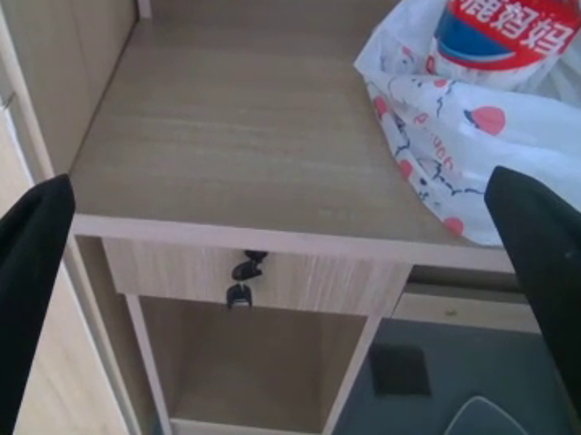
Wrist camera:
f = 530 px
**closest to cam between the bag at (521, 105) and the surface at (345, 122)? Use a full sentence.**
Of the bag at (521, 105) and the surface at (345, 122), the lower depth value goes to the bag at (521, 105).

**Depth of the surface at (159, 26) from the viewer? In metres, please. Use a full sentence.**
The camera sees the surface at (159, 26) at a depth of 0.620 m.

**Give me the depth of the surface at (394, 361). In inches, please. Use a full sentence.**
The surface at (394, 361) lies at roughly 44.8 in from the camera.

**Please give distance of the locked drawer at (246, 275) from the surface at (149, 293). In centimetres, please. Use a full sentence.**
Measured point to point, the locked drawer at (246, 275) and the surface at (149, 293) are 12.8 cm apart.

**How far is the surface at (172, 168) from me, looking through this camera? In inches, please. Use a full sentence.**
From the lens, the surface at (172, 168) is about 18.8 in away.

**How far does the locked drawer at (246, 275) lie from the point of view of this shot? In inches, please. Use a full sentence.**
The estimated depth of the locked drawer at (246, 275) from the camera is 18.9 in.

